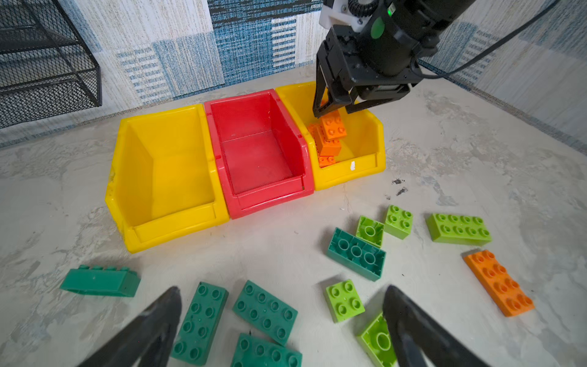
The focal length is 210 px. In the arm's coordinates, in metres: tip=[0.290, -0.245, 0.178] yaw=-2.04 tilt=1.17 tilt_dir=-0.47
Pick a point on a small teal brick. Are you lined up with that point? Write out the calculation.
Small teal brick: pixel (351, 251)
Where the gripper would land if lowered straight down: (278, 332)
Offset right in the image ≈ 0.088 m
Offset up in the image ≈ 0.074 m
Image right, in the arm's axes = (cos(yaw), sin(yaw)) = (cos(-2.04), sin(-2.04)) = (-0.452, -0.892)
Image up, in the arm's axes = (-sin(yaw), cos(yaw)) = (0.892, -0.452)
Move = offset right × image right + offset up × image up = 0.088 × (-0.452, -0.892) + 0.074 × (0.892, -0.452) = (0.026, -0.112) m
Goal = tip + move = (0.290, -0.245) + (0.026, -0.112) = (0.316, -0.357) m
Length of the move = √(0.026² + (-0.112)²) = 0.115 m
Lined up (within 0.02 m)? 0.115 ≥ 0.02, so no
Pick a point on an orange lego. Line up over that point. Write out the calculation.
Orange lego: pixel (506, 293)
Where the gripper would land if lowered straight down: (278, 332)
Offset right in the image ≈ 0.258 m
Offset up in the image ≈ 0.032 m
Image right, in the arm's axes = (cos(yaw), sin(yaw)) = (cos(-2.04), sin(-2.04)) = (-0.452, -0.892)
Image up, in the arm's axes = (-sin(yaw), cos(yaw)) = (0.892, -0.452)
Move = offset right × image right + offset up × image up = 0.258 × (-0.452, -0.892) + 0.032 × (0.892, -0.452) = (-0.088, -0.245) m
Goal = tip + move = (0.290, -0.245) + (-0.088, -0.245) = (0.202, -0.490) m
Length of the move = √((-0.088)² + (-0.245)²) = 0.260 m
Lined up already (within 0.02 m)? 0.260 ≥ 0.02, so no
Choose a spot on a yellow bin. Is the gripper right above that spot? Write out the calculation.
Yellow bin: pixel (164, 191)
Where the gripper would land if lowered straight down: (278, 332)
Offset right in the image ≈ -0.180 m
Offset up in the image ≈ 0.171 m
Image right, in the arm's axes = (cos(yaw), sin(yaw)) = (cos(-2.04), sin(-2.04)) = (-0.452, -0.892)
Image up, in the arm's axes = (-sin(yaw), cos(yaw)) = (0.892, -0.452)
Move = offset right × image right + offset up × image up = -0.180 × (-0.452, -0.892) + 0.171 × (0.892, -0.452) = (0.234, 0.083) m
Goal = tip + move = (0.290, -0.245) + (0.234, 0.083) = (0.524, -0.162) m
Length of the move = √(0.234² + 0.083²) = 0.248 m
Lined up (within 0.02 m)? 0.248 ≥ 0.02, so no
